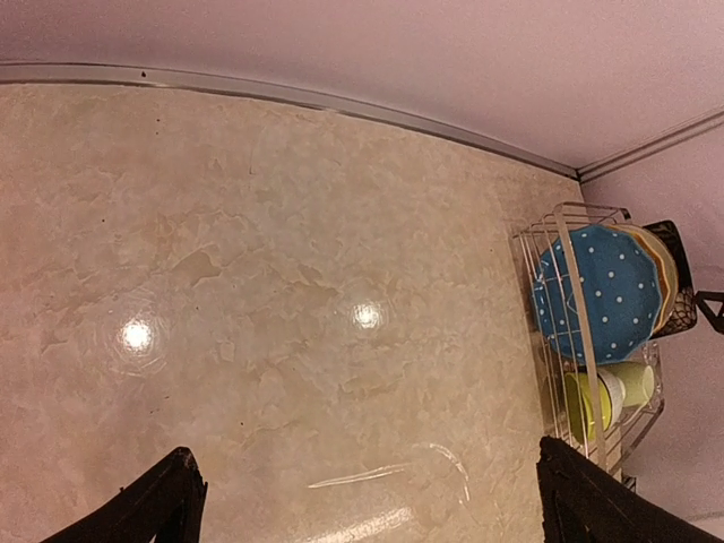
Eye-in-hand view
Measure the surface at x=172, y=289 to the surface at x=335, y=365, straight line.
roughly 0.172 m

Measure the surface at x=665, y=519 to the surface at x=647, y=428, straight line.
roughly 0.700 m

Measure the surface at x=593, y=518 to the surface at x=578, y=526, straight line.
roughly 0.016 m

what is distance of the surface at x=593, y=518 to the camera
roughly 0.064 m

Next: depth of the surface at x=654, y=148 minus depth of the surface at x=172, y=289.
roughly 0.353 m

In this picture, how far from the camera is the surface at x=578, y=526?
roughly 0.075 m

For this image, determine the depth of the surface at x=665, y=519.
roughly 0.049 m

